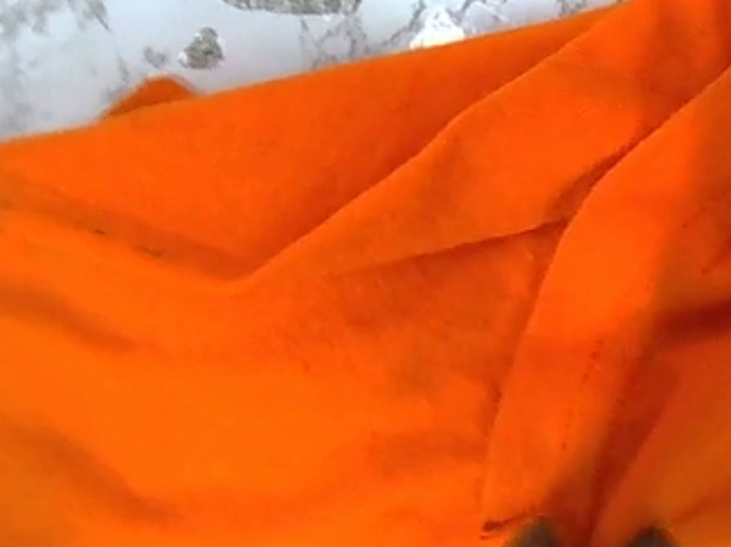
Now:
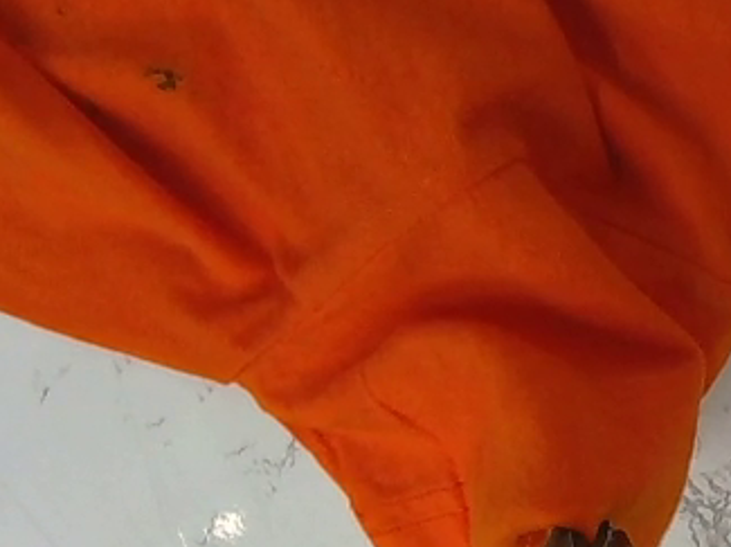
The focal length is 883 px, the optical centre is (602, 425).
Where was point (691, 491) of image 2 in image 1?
out of view
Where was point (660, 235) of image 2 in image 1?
out of view
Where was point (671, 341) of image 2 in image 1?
out of view
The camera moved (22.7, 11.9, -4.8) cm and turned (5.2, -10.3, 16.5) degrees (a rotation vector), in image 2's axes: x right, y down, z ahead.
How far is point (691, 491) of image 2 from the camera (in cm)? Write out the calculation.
Same point in image 1: out of view, so can't triangulate
Depth by eye: about 23.4 cm
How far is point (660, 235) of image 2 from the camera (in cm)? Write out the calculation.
Same point in image 1: out of view, so can't triangulate
Depth by eye: about 20.6 cm
